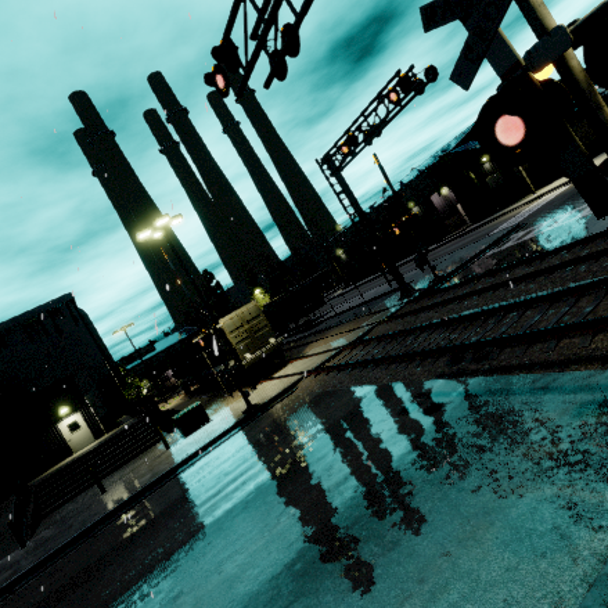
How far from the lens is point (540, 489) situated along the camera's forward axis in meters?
5.22

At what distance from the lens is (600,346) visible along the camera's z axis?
7.35m

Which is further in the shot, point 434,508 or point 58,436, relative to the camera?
point 58,436

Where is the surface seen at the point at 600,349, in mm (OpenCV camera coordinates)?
(4864, 743, 7290)

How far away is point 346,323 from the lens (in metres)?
27.2

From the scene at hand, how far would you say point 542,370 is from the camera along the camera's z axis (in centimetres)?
792

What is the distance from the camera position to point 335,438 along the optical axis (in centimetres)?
1062

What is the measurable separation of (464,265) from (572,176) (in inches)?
824

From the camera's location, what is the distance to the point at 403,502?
6.56m

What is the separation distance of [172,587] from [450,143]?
184ft

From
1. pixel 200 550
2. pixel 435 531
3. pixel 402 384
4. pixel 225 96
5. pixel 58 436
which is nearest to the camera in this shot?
pixel 435 531

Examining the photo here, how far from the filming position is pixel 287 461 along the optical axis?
11.0 metres

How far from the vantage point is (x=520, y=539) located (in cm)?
472

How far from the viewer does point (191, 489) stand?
1341 centimetres

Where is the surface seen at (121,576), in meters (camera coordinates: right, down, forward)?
(-4.03, 6.00, 10.05)

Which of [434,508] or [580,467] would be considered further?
[434,508]

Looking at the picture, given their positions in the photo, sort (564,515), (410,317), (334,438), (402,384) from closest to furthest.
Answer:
(564,515) < (334,438) < (402,384) < (410,317)

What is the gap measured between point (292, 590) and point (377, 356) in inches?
398

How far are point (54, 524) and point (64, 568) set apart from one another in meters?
7.13

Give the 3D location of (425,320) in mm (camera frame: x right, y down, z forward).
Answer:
(4686, 622, 17068)

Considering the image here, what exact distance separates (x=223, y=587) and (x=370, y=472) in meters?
2.96

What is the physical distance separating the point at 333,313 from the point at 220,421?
872 inches

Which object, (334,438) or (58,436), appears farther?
(58,436)
